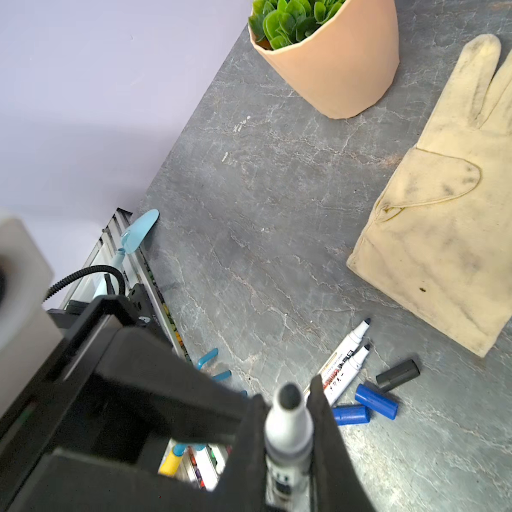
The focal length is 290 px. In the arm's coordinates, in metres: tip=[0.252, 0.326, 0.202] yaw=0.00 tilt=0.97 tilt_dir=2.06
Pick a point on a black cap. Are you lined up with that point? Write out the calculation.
Black cap: pixel (397, 374)
Going straight down, the gripper lands at: (405, 378)
Offset right in the image ~ -0.005 m
Offset up in the image ~ 0.002 m
Image right, in the arm's axes = (cos(yaw), sin(yaw)) = (cos(0.00), sin(0.00)) = (1.000, 0.000)
Image up, in the arm's axes = (-sin(yaw), cos(yaw)) = (0.000, 1.000)
Move = offset right * image right + offset up * image up = -0.005 * (1.000, 0.000) + 0.002 * (0.000, 1.000) = (-0.005, 0.002) m
Goal = tip + move = (0.252, 0.326) + (-0.005, 0.002) = (0.247, 0.328) m
Distance to move = sqrt((-0.005)**2 + 0.002**2) = 0.005 m
Lined up (within 0.02 m)? 0.005 < 0.02, so yes
